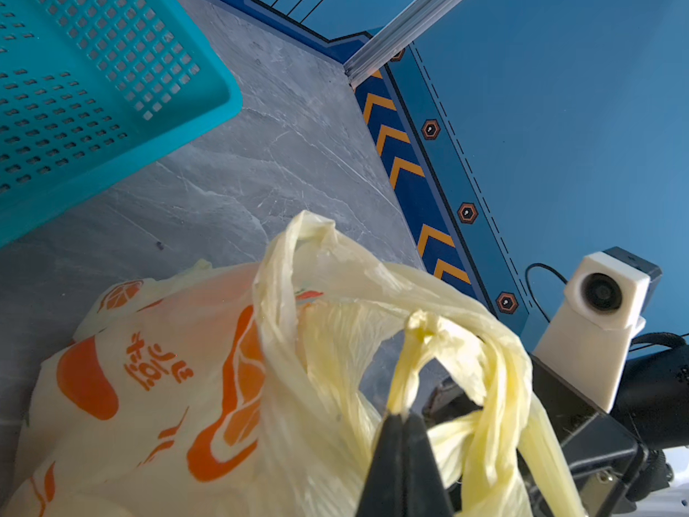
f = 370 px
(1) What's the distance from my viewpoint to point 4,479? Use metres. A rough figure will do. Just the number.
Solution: 0.27
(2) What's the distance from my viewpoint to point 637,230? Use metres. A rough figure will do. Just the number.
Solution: 0.59
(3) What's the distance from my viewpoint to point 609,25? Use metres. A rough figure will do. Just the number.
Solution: 0.57
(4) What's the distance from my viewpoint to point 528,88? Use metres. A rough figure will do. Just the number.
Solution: 0.66
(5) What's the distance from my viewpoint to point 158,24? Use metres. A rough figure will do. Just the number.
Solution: 0.35
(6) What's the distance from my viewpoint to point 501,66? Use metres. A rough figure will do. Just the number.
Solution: 0.69
